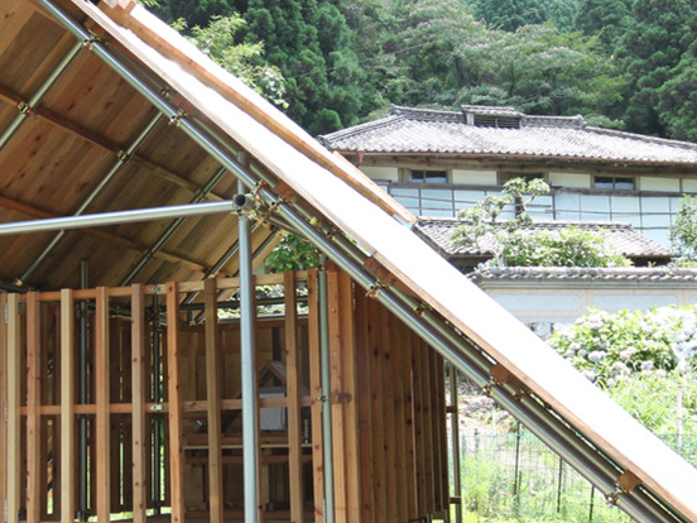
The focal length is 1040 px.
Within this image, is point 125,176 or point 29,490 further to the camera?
point 125,176

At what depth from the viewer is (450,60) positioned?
47.7 metres

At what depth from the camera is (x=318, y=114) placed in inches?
1418

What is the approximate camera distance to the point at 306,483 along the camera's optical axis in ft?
25.6

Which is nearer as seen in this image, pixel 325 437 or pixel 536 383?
pixel 536 383

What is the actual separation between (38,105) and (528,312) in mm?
16597

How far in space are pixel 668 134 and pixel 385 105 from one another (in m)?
12.0

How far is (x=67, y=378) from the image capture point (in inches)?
249

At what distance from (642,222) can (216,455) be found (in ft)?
101

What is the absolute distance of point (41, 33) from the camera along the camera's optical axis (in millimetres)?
5852

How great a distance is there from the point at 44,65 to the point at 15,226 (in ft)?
3.59

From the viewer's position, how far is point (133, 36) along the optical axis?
508cm

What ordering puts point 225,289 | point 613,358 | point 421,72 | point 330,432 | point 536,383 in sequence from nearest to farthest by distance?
point 536,383 < point 330,432 < point 225,289 < point 613,358 < point 421,72

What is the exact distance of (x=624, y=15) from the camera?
52.8 meters

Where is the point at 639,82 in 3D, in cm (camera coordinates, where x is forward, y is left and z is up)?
(4697, -1233, 761)

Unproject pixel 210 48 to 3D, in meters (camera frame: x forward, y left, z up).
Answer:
(28.28, 3.80, 5.74)

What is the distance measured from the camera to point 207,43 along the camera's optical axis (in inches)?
1100

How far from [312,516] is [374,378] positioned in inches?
36.5

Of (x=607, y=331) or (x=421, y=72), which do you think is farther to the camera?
(x=421, y=72)

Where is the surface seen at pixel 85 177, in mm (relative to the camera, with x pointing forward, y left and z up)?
(7247, 1871, 595)

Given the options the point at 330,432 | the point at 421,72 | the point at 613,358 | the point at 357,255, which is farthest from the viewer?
the point at 421,72

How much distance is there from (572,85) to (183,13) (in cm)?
2094

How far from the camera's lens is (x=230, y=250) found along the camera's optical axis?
9.16 metres
